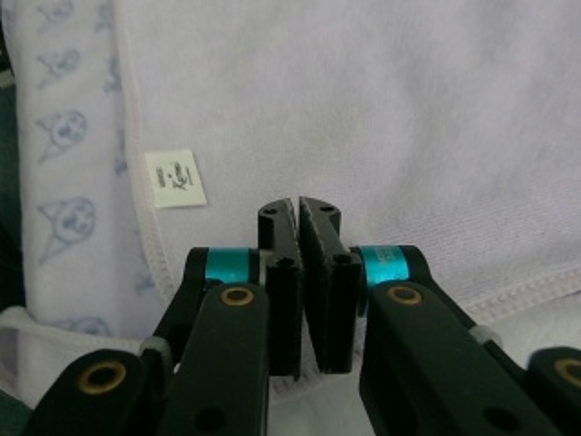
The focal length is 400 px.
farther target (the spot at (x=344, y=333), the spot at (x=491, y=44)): the spot at (x=491, y=44)
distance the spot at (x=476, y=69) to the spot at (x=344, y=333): 5.2 inches
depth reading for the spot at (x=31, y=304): 5.6 inches
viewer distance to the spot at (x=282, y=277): 3.3 inches
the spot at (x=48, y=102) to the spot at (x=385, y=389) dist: 7.9 inches
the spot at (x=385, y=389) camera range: 2.7 inches
